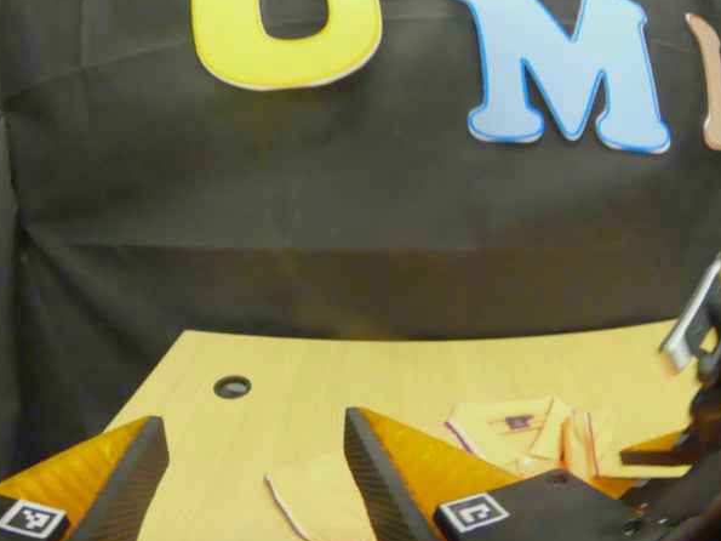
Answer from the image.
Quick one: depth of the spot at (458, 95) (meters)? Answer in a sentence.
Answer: I'd say 0.549 m.
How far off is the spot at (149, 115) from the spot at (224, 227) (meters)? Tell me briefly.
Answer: About 0.258 m.
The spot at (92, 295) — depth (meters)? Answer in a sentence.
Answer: I'd estimate 0.652 m.
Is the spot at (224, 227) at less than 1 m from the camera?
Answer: Yep
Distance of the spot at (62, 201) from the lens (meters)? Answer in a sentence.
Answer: Its depth is about 0.571 m.
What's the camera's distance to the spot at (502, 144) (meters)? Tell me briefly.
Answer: Roughly 0.572 m from the viewpoint.
